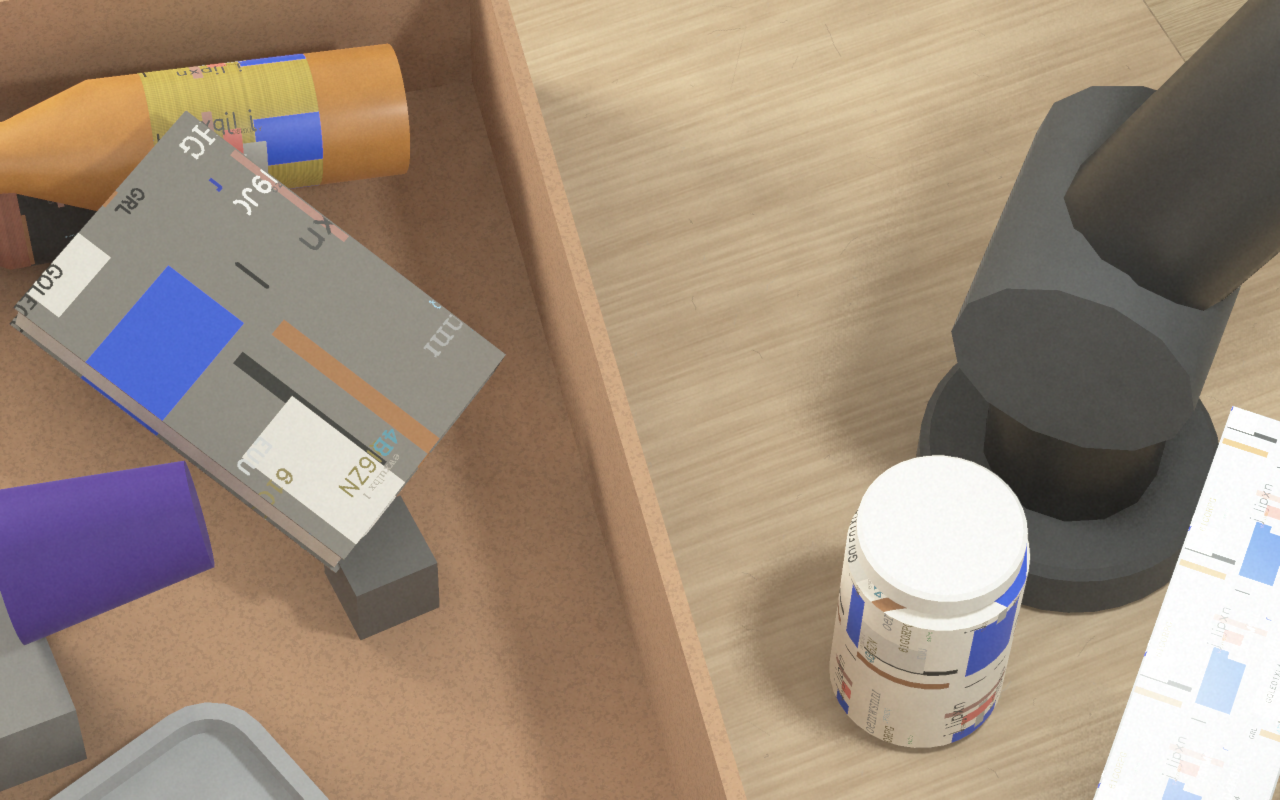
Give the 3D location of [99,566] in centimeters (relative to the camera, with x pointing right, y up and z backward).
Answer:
(-22.1, -6.8, -142.6)

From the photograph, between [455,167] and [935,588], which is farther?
[455,167]

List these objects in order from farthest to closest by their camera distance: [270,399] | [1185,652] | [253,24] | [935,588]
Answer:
[253,24] → [270,399] → [935,588] → [1185,652]

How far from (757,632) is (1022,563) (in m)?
0.153

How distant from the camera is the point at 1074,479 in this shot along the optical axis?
1.498m

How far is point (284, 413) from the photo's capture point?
4.903 feet

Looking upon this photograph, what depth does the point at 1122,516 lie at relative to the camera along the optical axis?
5.015ft

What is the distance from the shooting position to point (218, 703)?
4.861 ft

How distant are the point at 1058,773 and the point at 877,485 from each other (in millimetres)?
167

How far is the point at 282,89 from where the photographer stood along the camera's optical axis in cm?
156.2

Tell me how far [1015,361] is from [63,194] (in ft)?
1.438

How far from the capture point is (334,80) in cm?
156.8

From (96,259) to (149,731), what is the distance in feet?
0.666

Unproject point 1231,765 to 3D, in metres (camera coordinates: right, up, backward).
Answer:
(0.199, -0.123, -1.173)

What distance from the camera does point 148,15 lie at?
1.597 metres

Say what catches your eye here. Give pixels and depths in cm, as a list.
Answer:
- cup [97,544]: 142.5 cm
- block [387,574]: 149.7 cm

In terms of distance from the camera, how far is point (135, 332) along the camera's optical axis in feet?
4.887

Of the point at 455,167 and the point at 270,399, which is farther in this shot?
the point at 455,167
